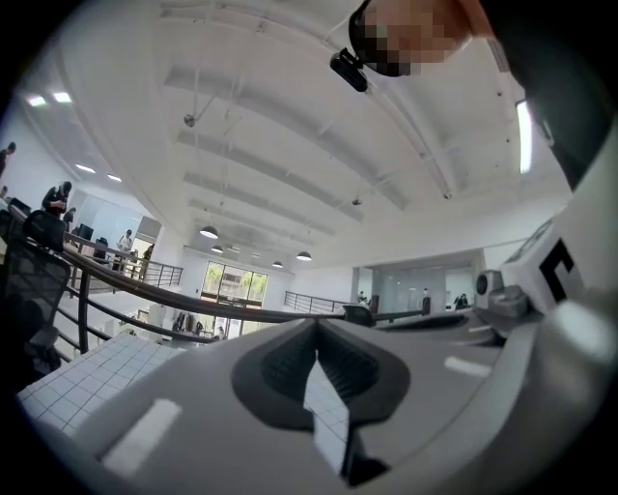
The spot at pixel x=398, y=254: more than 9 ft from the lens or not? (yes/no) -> yes
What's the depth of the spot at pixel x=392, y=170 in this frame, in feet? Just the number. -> 7.9
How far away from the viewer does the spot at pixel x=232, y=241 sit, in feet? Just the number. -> 20.3
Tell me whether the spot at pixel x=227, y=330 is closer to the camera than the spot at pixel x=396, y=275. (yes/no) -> no
